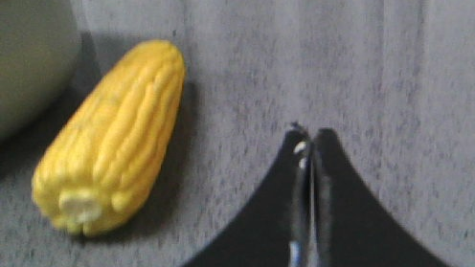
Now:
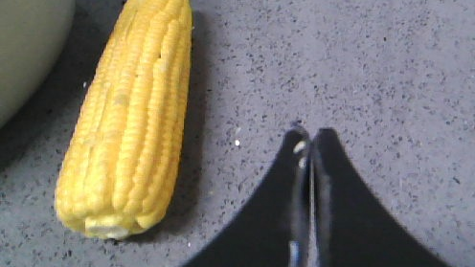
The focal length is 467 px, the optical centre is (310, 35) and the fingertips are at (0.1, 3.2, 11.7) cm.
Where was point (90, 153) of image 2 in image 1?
[78, 134]
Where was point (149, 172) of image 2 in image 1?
[132, 153]
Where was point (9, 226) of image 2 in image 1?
out of view
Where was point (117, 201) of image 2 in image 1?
[97, 171]
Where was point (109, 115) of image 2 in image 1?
[101, 109]
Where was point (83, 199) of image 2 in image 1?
[65, 163]
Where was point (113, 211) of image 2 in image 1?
[91, 182]
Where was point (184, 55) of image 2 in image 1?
[175, 89]
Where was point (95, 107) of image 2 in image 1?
[88, 106]
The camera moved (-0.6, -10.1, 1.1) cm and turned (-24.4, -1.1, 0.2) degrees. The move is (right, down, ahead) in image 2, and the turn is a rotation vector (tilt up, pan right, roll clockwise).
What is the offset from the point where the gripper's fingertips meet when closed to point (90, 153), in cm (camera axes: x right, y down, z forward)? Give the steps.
In image 1: (78, 134)
Lens distortion: small
Corrected for the turn = (78, 134) rotated by (24.4, 1.1, -0.2) degrees = (89, -67)
Shift in y = -67 − 153 = -220 px
Pixels from centre = -67 − 35 = -102 px
Depth = (focal length × move down − pixels from centre × move ahead) ÷ shift = (467 × (-10.1) − (-102) × 1.1) ÷ (-220) = (-4716.7 − (-112.2)) ÷ (-220) = -4604.5 ÷ (-220) = 20.9 cm
Right of the camera ≈ -9.7 cm
Down from the camera ≈ 5.3 cm
From the fingertips = (right, down, depth) − fingertips = (-9.7, 5.3, 20.9) − (0.1, 3.2, 11.7) = (-9.8, 2.1, 9.2) cm
Is that point where the fingertips would close? no
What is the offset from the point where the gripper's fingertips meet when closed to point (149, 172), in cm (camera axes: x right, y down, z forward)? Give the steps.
In image 1: (132, 153)
Lens distortion: small
Corrected for the turn = (132, 153) rotated by (24.4, 1.1, -0.2) degrees = (145, -49)
Shift in y = -49 − 172 = -221 px
Pixels from centre = -49 − 35 = -84 px
Depth = (focal length × move down − pixels from centre × move ahead) ÷ shift = (467 × (-10.1) − (-84) × 1.1) ÷ (-221) = (-4716.7 − (-92.4)) ÷ (-221) = -4624.3 ÷ (-221) = 20.9 cm
Right of the camera ≈ -7.1 cm
Down from the camera ≈ 6.1 cm
From the fingertips = (right, down, depth) − fingertips = (-7.1, 6.1, 20.9) − (0.1, 3.2, 11.7) = (-7.2, 2.9, 9.2) cm
Is that point where the fingertips would close? no
